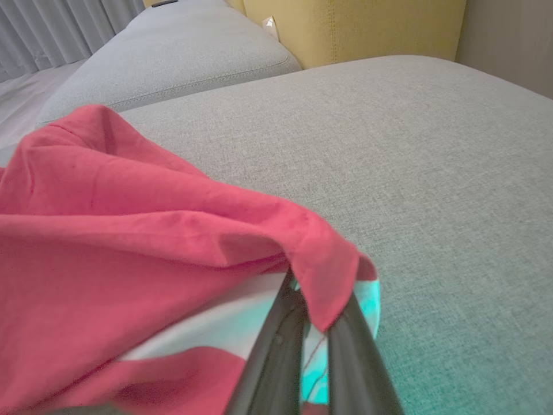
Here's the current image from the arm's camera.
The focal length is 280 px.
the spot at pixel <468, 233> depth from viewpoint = 0.140 m.
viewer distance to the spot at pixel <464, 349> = 0.103 m.
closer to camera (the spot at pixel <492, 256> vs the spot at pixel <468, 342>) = The spot at pixel <468, 342>.
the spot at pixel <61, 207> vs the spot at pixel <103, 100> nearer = The spot at pixel <61, 207>.
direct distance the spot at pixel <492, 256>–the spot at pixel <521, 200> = 0.051 m.
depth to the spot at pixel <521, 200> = 0.150 m.
